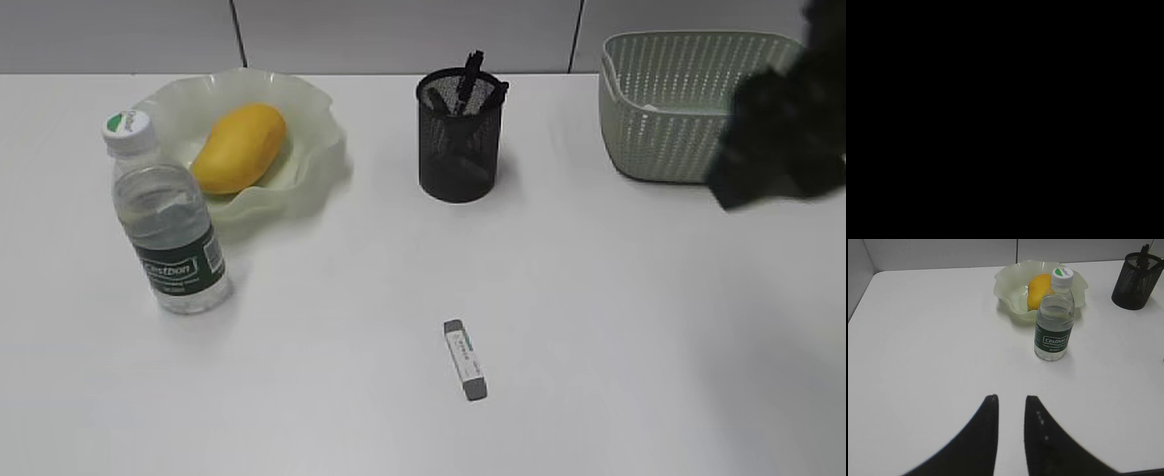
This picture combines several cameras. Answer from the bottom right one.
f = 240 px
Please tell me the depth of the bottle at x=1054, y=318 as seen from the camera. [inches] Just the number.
15.4
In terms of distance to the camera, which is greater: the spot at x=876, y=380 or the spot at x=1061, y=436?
spot at x=876, y=380
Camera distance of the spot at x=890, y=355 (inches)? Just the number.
18.5
